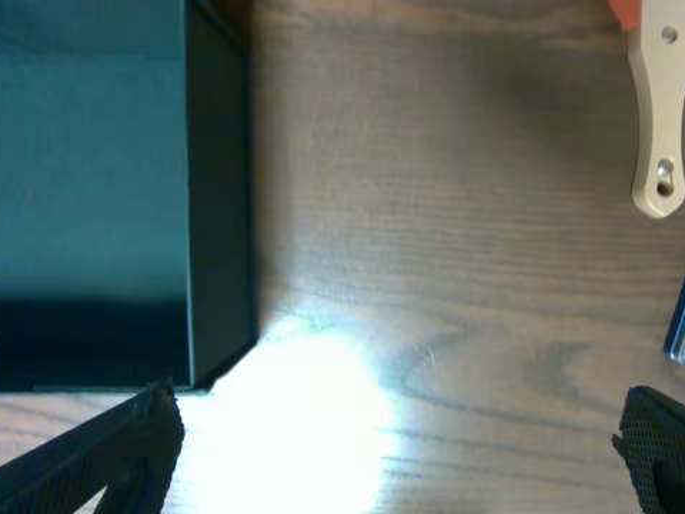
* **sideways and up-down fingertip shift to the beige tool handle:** 15 centimetres right / 8 centimetres up.
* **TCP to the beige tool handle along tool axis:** 22 centimetres.
